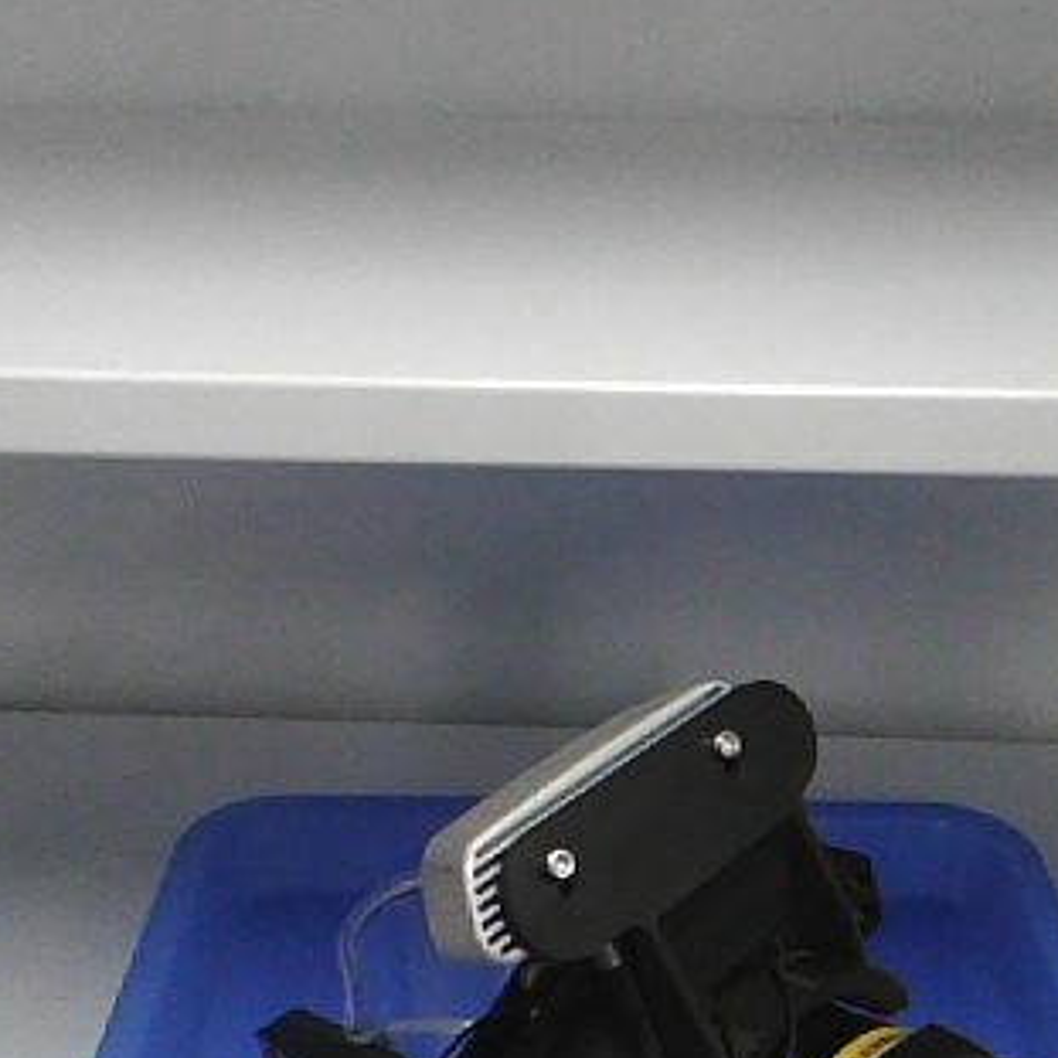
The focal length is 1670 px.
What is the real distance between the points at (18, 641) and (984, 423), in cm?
57.4
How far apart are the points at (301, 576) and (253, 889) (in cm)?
18.7
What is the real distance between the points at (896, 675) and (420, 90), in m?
0.341
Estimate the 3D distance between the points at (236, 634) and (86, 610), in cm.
7.2
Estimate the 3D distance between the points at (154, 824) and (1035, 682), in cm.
41.0
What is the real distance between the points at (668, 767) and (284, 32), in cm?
49.3
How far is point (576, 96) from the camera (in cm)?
69.2
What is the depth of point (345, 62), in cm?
69.2
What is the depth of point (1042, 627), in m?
0.781
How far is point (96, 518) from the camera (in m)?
0.780
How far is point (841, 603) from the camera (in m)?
0.781
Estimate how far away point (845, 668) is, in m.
0.793
